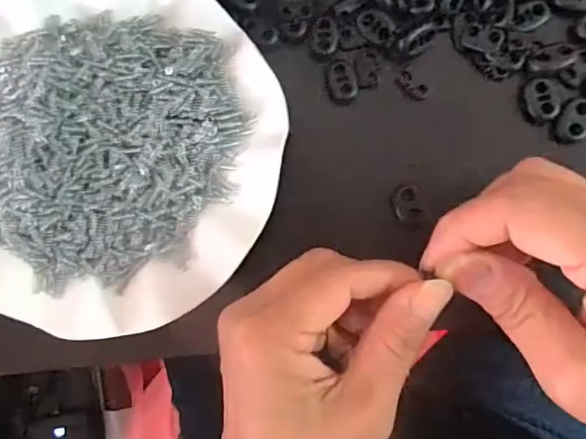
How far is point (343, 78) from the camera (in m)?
0.267
